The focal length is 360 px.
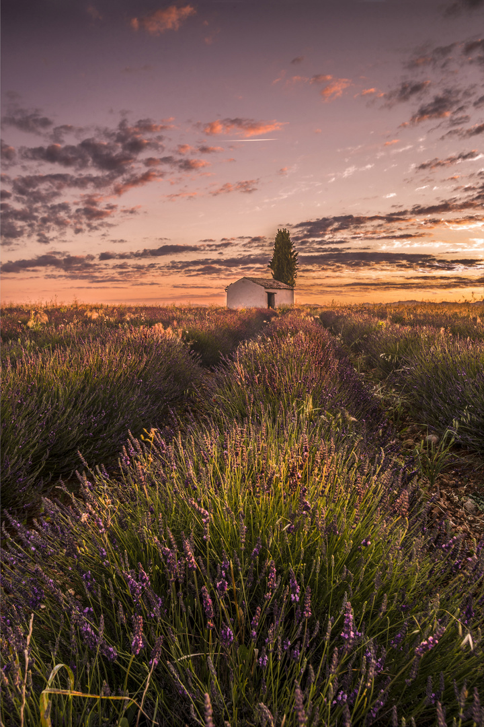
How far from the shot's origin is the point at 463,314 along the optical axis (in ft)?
49.6

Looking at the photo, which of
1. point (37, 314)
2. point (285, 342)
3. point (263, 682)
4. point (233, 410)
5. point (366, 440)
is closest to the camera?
point (263, 682)

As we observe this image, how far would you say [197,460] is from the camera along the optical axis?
7.10 feet

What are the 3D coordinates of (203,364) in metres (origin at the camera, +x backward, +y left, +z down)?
(-8.88, 0.95, 0.02)

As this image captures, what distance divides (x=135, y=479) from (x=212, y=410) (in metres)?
2.15

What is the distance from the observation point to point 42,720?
0.78 metres

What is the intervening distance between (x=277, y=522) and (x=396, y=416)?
4274 mm

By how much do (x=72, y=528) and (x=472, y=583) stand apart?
169cm

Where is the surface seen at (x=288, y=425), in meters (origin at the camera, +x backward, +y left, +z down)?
(-2.35, -0.30, 0.40)

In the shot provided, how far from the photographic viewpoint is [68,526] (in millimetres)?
1842

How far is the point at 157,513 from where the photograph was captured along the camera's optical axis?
156cm

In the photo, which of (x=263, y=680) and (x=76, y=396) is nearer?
(x=263, y=680)

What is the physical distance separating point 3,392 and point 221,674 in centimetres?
317

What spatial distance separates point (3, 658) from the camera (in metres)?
1.04

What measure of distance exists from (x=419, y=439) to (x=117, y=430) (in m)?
3.46

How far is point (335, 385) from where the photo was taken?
446 centimetres

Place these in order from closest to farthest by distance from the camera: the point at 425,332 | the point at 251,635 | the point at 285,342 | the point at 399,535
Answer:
1. the point at 251,635
2. the point at 399,535
3. the point at 285,342
4. the point at 425,332

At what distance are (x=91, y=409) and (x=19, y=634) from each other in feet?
9.91

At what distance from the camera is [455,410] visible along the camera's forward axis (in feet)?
13.4

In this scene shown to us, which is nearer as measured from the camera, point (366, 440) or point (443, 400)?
point (366, 440)

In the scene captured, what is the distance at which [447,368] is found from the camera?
15.7 ft

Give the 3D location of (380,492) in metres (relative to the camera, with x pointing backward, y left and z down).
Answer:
(-1.83, -0.70, 0.65)

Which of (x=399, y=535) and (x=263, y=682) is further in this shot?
(x=399, y=535)
